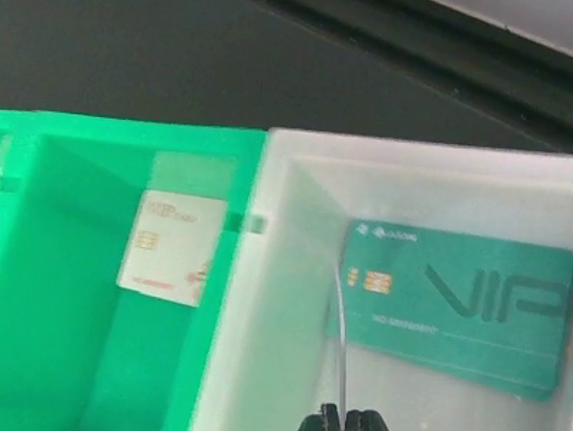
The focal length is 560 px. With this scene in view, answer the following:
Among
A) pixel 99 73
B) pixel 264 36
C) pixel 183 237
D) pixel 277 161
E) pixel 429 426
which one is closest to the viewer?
pixel 277 161

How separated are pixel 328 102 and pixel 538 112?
0.10 meters

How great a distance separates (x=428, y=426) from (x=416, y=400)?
0.036 ft

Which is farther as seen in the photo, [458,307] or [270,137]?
[458,307]

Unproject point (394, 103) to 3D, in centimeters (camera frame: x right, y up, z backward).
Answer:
(5.3, 5.5, -27.5)

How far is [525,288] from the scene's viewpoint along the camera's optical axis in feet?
0.69

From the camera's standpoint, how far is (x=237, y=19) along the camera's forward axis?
33.4 centimetres

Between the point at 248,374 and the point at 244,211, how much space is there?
2.18 inches

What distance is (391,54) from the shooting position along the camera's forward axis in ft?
0.97

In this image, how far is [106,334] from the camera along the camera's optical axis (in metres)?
0.29

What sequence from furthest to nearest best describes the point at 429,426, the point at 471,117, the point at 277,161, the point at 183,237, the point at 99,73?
1. the point at 99,73
2. the point at 183,237
3. the point at 471,117
4. the point at 429,426
5. the point at 277,161

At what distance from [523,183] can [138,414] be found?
0.21 m

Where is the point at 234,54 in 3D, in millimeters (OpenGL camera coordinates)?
(-29, 91, -326)

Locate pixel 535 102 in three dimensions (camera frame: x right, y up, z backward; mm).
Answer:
(117, 53, -257)

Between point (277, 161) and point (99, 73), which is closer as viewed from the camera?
point (277, 161)

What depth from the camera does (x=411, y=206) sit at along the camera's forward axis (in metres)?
0.21

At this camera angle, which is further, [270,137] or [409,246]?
[409,246]

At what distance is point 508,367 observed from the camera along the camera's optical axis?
206 mm

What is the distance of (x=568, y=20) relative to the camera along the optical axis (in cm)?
26.0

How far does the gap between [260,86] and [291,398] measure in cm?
17.2

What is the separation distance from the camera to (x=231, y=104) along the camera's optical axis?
0.32 metres

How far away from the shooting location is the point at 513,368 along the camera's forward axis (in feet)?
0.67
